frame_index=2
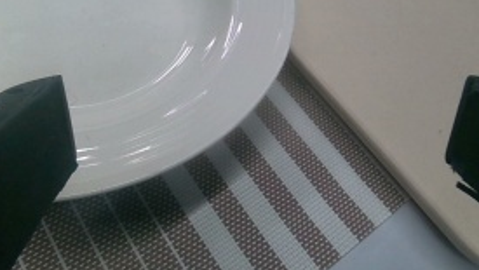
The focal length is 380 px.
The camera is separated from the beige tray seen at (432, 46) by 22.5 centimetres.
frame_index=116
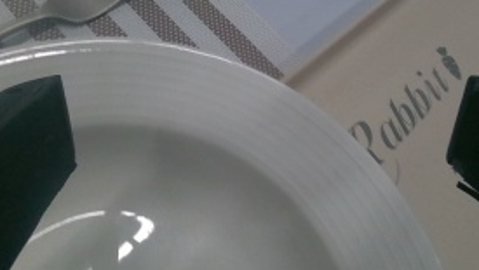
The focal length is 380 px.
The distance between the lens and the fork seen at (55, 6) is 17.3 centimetres.
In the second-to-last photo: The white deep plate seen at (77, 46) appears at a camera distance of 18.7 centimetres.
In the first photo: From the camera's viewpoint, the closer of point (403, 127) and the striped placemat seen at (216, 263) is the striped placemat seen at (216, 263).
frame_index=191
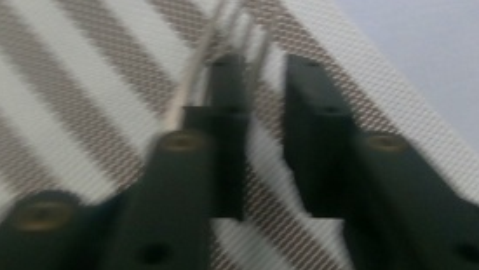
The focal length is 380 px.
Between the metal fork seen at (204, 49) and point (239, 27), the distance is 1.4 centimetres.
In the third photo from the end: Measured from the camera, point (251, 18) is 17.9 centimetres away.
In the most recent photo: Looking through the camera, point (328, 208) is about 8.5 centimetres away.
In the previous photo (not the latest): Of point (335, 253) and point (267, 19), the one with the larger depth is point (267, 19).
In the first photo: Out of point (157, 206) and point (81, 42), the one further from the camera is point (81, 42).
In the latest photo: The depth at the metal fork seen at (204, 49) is 12.2 centimetres.
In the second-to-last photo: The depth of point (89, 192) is 13.5 centimetres.
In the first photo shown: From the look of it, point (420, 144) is 19.4 centimetres from the camera.
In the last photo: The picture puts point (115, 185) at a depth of 11.2 centimetres.
